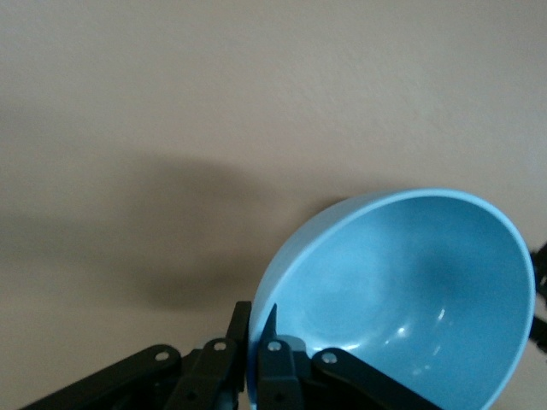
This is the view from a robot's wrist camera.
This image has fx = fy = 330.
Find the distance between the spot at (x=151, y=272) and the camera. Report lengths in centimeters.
28.9 centimeters
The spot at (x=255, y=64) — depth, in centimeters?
26.1 centimeters
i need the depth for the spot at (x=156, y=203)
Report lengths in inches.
10.7 inches
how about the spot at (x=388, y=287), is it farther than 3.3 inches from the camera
Yes
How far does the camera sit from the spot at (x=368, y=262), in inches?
7.0 inches
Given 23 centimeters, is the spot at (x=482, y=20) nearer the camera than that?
No
